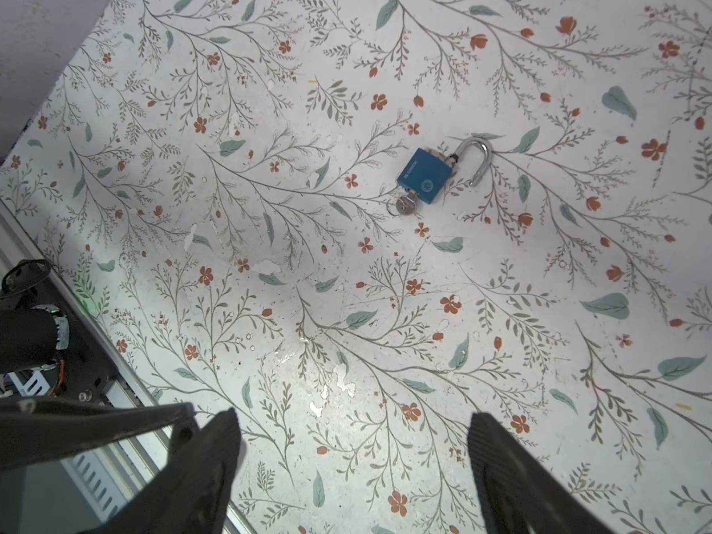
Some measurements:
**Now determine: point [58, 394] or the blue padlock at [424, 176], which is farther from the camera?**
Point [58, 394]

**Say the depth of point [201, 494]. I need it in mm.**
77 millimeters

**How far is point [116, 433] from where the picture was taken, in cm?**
10.6 centimeters

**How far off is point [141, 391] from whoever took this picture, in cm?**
33.2 centimeters

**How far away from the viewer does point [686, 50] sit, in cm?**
24.2 centimeters

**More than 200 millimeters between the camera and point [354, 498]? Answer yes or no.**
Yes

